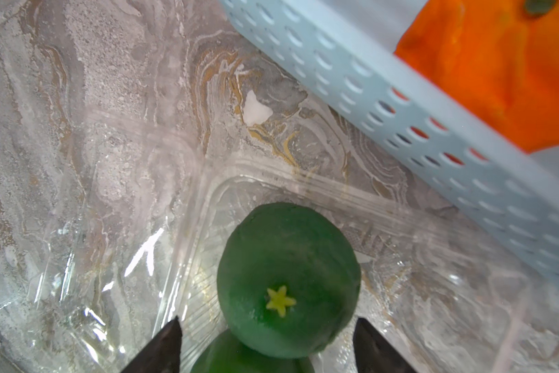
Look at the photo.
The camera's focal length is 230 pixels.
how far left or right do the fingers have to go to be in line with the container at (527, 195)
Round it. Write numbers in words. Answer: right eight centimetres
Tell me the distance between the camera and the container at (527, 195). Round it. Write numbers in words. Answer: seven centimetres
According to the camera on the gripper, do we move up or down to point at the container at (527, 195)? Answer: up
